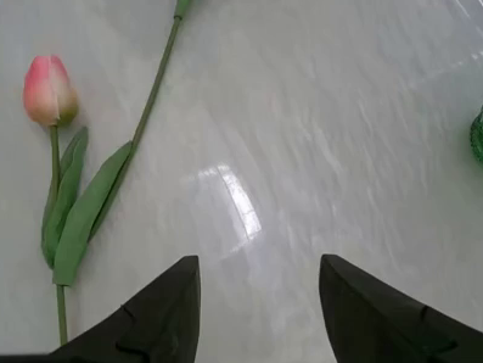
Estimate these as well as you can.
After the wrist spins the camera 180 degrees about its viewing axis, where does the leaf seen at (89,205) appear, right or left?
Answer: Right.
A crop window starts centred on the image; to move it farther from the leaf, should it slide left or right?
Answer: Right.
